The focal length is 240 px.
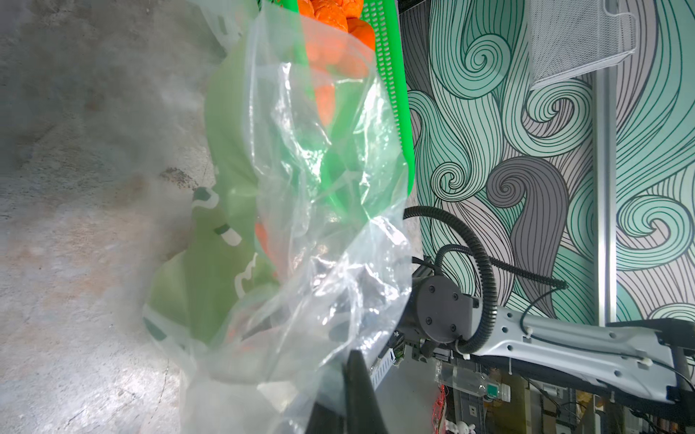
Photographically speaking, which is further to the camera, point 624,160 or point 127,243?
point 624,160

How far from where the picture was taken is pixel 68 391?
170 millimetres

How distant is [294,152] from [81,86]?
216 mm

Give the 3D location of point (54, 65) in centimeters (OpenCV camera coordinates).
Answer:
(-20.4, -10.3, 17.1)

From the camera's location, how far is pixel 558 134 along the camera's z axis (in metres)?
0.594

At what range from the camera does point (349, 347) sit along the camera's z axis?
0.302 ft

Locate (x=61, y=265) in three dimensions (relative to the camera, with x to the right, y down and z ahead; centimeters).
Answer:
(-19.7, 2.9, 17.0)

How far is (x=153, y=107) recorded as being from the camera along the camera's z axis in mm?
216

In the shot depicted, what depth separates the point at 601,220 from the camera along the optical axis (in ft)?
1.869

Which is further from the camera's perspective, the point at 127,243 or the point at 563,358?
the point at 563,358

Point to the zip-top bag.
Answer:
(226, 158)

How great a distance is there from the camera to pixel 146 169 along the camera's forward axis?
0.689ft

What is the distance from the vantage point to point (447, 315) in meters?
0.241

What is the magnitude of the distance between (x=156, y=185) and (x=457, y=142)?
73.4 cm

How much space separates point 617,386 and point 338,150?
0.389 m

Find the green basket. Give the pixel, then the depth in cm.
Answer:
(391, 74), 42.9 cm

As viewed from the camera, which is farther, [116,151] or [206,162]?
[206,162]

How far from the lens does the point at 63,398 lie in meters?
0.168

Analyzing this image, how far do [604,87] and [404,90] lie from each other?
1.533ft
